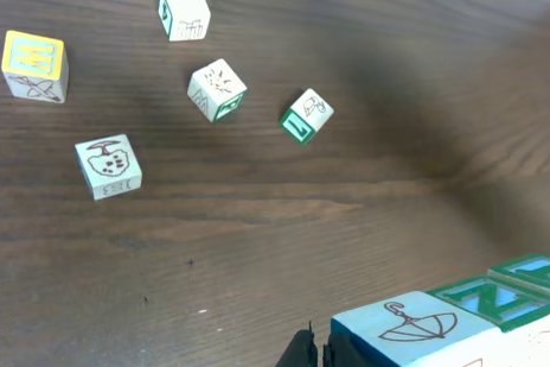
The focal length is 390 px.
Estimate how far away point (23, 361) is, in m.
0.22
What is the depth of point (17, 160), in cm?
24.4
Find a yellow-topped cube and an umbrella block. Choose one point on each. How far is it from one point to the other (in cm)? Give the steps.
Yellow-topped cube: at (32, 65), depth: about 23.5 cm
Umbrella block: at (408, 327), depth: about 9.0 cm
Difference in the image plane: about 23.1 cm
Depth difference = 23.5 - 9.0 = 14.5 cm
Total distance = sqrt(difference in the image plane^2 + depth difference^2) = sqrt(23.1^2 + 14.5^2) = 27.3 cm
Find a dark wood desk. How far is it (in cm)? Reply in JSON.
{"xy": [295, 238], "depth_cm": 31.8}
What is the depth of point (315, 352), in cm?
8.8
